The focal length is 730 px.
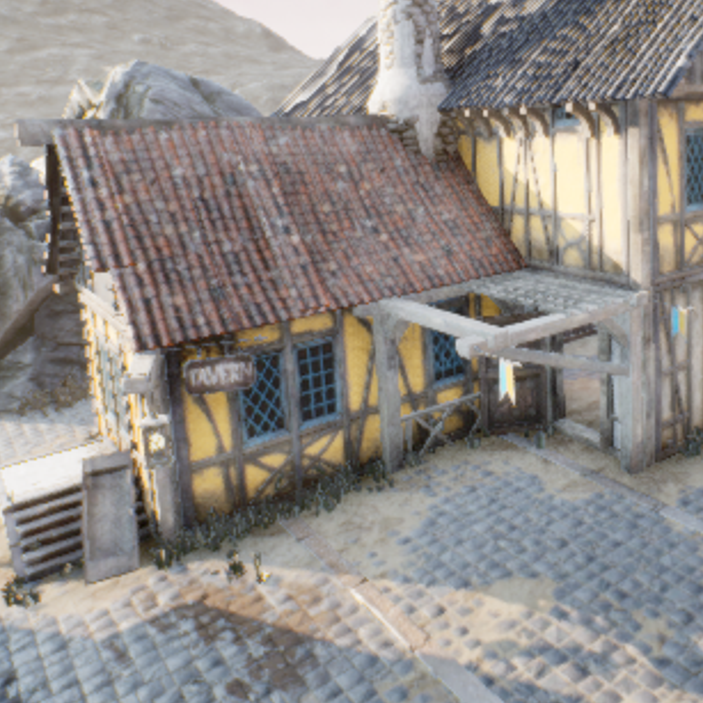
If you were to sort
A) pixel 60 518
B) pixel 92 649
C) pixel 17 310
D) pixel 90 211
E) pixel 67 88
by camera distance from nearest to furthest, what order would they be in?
pixel 92 649 → pixel 90 211 → pixel 60 518 → pixel 17 310 → pixel 67 88

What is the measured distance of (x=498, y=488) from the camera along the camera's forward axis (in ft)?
38.0

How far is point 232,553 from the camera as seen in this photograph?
10.9 m

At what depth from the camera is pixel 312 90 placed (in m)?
19.4

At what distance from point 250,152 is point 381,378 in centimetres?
423

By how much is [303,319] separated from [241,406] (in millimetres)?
1496

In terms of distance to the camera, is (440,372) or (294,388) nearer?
(294,388)

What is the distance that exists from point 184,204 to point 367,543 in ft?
18.1

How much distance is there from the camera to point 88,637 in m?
9.78

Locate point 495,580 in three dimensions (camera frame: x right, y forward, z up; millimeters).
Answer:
(1846, 9487, -2773)

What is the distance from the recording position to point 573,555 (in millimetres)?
9699

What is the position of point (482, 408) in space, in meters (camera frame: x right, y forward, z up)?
(2.37, 13.24, -0.98)

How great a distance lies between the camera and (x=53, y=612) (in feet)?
34.0

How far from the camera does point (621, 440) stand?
11417mm

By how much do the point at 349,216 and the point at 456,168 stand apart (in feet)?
8.66

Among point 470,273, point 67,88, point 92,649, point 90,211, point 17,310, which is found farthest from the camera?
point 67,88

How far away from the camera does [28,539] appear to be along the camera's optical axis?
11.4 metres

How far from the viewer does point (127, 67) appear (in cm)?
1943

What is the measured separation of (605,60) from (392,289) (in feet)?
16.1

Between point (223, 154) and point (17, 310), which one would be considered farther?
point (17, 310)

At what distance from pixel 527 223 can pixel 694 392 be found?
4086 mm

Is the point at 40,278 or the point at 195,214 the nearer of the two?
the point at 195,214

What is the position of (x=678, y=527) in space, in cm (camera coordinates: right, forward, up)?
(449, 987, -241)
